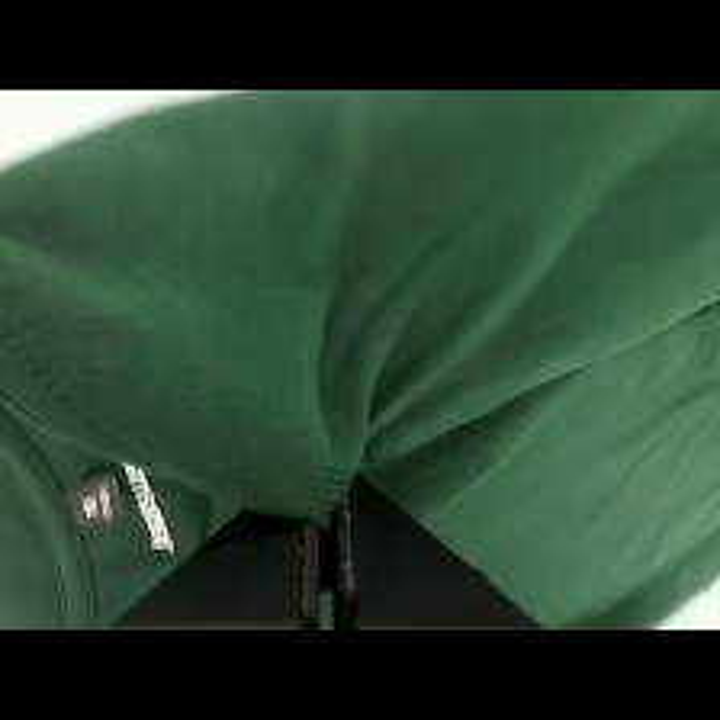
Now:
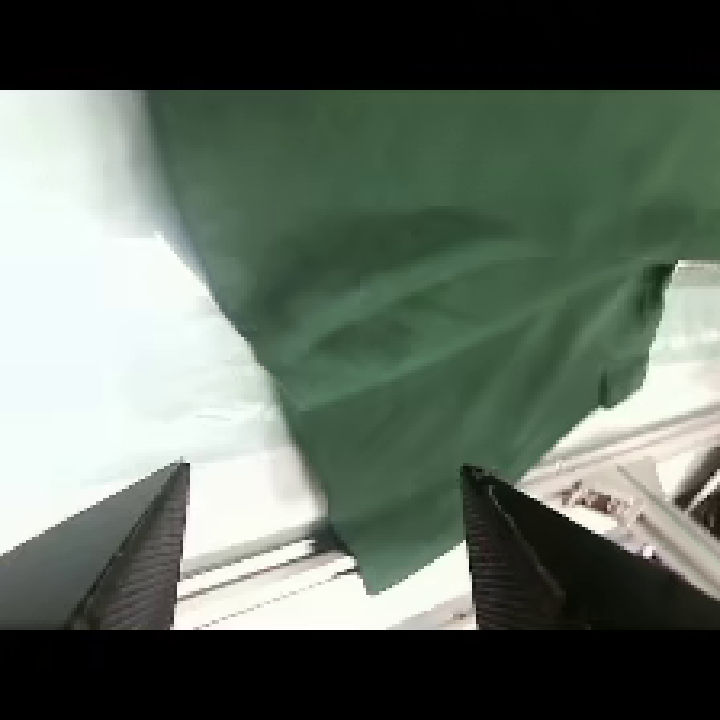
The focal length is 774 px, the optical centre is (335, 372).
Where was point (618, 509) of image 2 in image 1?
out of view
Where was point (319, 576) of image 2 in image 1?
out of view
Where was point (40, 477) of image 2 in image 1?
out of view
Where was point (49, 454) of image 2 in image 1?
out of view
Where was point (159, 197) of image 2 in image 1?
out of view
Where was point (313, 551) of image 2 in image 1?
out of view
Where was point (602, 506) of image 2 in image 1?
out of view
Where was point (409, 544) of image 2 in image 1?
out of view
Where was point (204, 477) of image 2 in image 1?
out of view
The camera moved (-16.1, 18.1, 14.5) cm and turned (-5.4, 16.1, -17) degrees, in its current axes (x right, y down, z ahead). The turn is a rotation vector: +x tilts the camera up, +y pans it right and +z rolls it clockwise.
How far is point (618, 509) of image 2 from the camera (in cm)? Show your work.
In image 1: out of view, so can't triangulate
Depth by eye ≈ 41.3 cm
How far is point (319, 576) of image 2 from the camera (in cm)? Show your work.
In image 1: out of view, so can't triangulate
Depth by eye ≈ 31.8 cm
